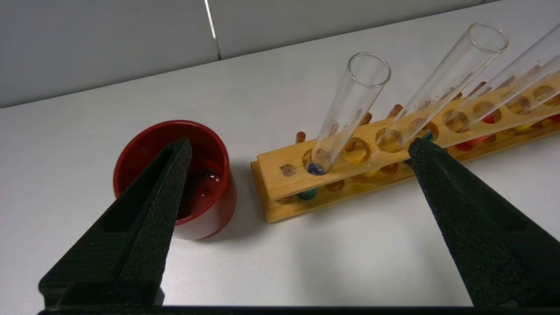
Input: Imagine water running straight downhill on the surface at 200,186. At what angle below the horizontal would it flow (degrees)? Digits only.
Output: 9
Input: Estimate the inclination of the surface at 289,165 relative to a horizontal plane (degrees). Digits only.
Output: 3
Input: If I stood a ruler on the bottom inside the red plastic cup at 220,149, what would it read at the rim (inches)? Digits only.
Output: 3.4
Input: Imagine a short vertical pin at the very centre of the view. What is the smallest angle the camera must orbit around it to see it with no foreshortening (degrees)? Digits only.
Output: 65
